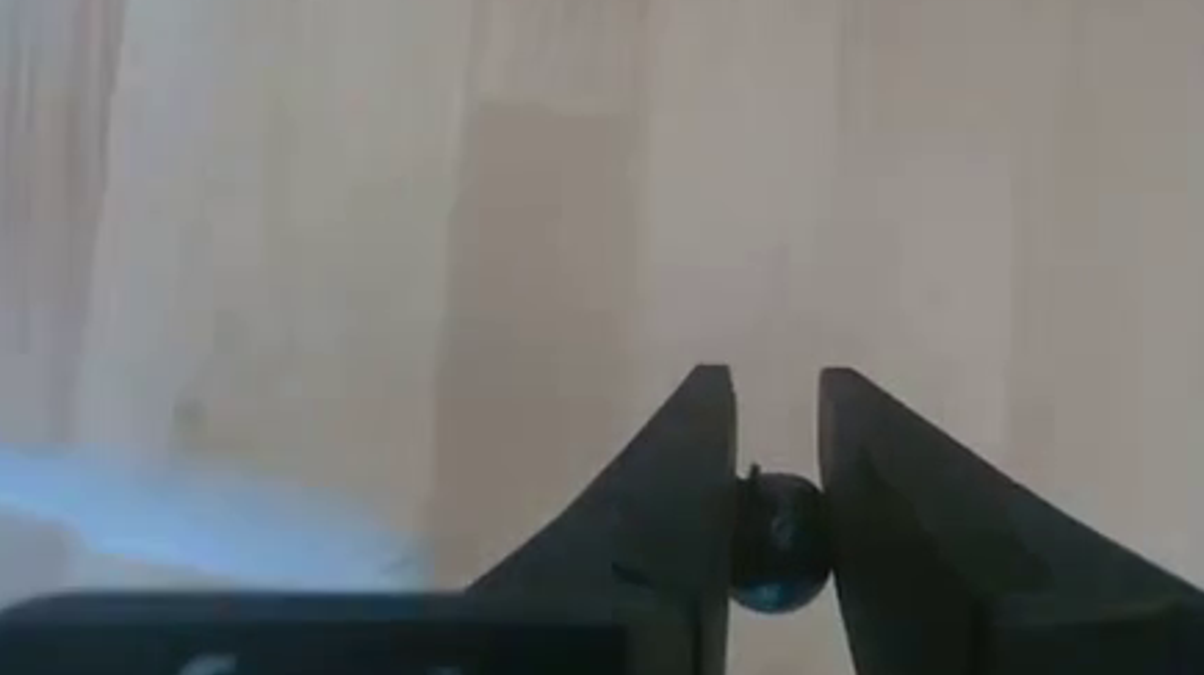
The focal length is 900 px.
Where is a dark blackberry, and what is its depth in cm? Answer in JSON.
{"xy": [776, 532], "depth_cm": 9.4}
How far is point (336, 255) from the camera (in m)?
0.228
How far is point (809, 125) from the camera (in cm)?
22.5
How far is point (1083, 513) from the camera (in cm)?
21.4
